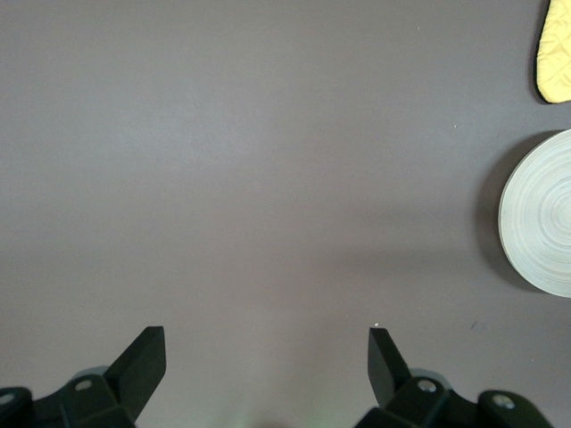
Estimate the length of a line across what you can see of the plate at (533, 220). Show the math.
Physical size ≈ 25.1 cm
Opposite edges: (534, 148), (534, 285)
Size in pixels = 285 - 148 = 137 px
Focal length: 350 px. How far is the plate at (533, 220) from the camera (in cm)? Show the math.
Distance from the camera = focal length * physical size / size in pixels = 350 * 25.1 / 137 = 64.1 cm
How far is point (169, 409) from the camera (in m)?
0.71
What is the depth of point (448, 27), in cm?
58.8
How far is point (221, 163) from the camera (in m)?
0.63
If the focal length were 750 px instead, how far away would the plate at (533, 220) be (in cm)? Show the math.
Distance from the camera = focal length * physical size / size in pixels = 750 * 25.1 / 137 = 137.4 cm
